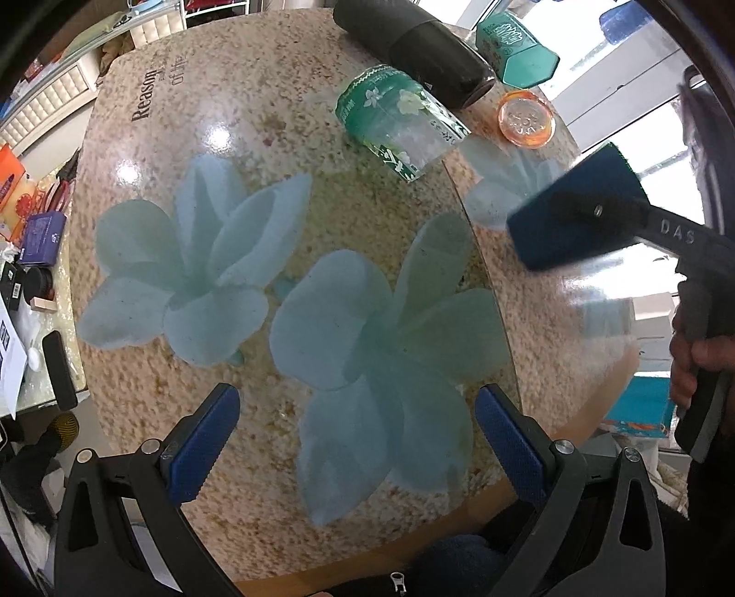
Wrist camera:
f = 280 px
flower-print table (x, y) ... [257, 198]
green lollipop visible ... no
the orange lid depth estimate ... 208 mm
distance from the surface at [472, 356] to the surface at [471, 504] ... 138 mm
